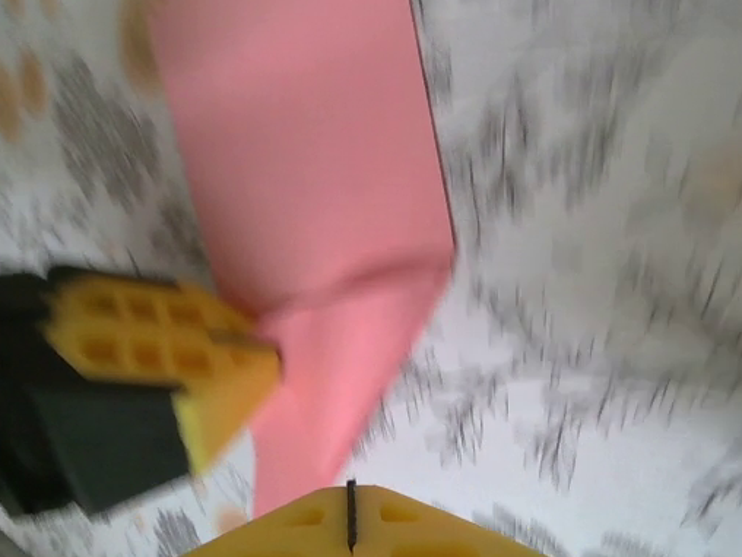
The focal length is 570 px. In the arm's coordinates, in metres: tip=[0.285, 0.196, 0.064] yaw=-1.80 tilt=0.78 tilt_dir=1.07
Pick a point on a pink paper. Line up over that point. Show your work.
Pink paper: at (287, 47)
Going straight down, the gripper lands at: (506, 409)
Error right in the image ~ -0.066 m
Error up in the image ~ 0.084 m
Image right, in the arm's axes = (cos(yaw), sin(yaw)) = (cos(-1.80), sin(-1.80)) = (-0.227, -0.974)
Image up, in the arm's axes = (-sin(yaw), cos(yaw)) = (0.974, -0.227)
Move = error right * image right + error up * image up = -0.066 * (-0.227, -0.974) + 0.084 * (0.974, -0.227) = (0.097, 0.045) m
Goal = tip + move = (0.285, 0.196) + (0.097, 0.045) = (0.382, 0.241) m
Distance to move = sqrt(0.097**2 + 0.045**2) = 0.107 m
Lined up before the move (within 0.02 m)? 0.107 >= 0.02, so no
